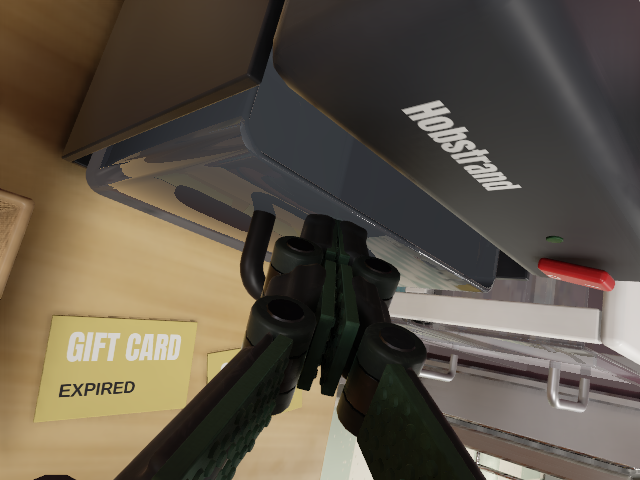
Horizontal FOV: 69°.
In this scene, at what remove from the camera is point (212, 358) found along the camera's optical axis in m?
0.305

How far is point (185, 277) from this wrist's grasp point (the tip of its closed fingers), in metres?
0.153

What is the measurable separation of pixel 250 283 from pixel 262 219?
2.7 cm

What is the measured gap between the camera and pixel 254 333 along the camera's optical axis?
0.105 meters

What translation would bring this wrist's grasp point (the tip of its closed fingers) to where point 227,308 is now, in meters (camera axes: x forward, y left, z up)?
(0.146, 0.066, -0.038)

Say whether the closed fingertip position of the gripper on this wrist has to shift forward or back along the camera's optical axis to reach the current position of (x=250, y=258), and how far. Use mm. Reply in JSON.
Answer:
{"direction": "forward", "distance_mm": 21}

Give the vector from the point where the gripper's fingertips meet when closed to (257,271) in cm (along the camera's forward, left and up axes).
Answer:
(2.2, 2.9, -0.4)

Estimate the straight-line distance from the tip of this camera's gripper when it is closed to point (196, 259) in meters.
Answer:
0.154

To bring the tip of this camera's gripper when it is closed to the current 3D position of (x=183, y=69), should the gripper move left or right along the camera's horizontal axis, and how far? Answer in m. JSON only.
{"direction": "left", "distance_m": 0.049}

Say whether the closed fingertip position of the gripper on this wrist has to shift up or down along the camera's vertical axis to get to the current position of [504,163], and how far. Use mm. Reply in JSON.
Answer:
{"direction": "up", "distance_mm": 32}

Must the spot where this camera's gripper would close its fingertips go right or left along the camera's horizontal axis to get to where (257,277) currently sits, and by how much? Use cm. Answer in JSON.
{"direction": "left", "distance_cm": 2.9}

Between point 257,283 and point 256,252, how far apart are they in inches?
0.51

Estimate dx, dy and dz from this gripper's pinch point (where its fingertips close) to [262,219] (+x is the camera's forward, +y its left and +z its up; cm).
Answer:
(2.5, 2.8, 1.8)

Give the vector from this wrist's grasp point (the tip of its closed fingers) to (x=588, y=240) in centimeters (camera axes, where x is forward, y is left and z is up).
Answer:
(0.7, -10.0, 0.9)

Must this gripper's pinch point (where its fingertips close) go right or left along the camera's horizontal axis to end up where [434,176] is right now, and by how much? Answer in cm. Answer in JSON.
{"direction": "right", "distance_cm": 3.5}

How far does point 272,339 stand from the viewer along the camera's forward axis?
0.333 feet

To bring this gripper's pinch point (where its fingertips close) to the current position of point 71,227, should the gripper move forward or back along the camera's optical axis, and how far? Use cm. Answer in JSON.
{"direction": "forward", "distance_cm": 7.7}

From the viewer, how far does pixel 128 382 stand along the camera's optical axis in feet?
0.873

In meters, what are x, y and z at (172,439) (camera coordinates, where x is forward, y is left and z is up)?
(0.070, 0.022, -0.030)
